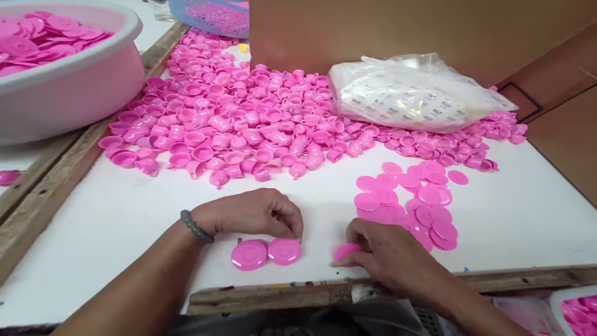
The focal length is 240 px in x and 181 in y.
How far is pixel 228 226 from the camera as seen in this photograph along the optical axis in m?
0.266

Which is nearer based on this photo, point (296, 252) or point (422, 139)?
point (296, 252)

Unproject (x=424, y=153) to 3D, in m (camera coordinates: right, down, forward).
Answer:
(0.246, -0.040, 0.454)

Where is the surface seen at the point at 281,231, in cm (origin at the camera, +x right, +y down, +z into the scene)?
(-1.8, 9.2, 29.1)

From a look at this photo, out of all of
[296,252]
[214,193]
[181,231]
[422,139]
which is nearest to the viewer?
[181,231]

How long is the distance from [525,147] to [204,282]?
0.742 metres

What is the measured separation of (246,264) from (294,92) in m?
0.391

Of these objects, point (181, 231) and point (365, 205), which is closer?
point (181, 231)

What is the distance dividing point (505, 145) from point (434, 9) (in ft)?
1.459

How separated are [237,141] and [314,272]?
10.07 inches

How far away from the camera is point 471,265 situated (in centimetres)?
36.9

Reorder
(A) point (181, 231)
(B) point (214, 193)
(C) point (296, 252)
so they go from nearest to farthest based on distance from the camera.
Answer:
1. (A) point (181, 231)
2. (C) point (296, 252)
3. (B) point (214, 193)

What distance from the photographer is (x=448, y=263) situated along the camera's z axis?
14.32 inches

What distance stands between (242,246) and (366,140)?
0.305m

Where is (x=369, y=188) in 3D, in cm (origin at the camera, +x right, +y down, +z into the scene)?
(11.9, 4.1, 40.3)

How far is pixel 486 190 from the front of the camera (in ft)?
1.479

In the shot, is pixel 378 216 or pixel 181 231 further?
pixel 378 216

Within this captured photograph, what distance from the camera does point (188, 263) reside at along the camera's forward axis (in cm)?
26.2

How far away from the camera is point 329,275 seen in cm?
32.9

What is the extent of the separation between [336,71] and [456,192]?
1.227ft

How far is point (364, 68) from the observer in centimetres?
40.4

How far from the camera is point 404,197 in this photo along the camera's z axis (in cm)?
40.6

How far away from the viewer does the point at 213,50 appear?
0.543m
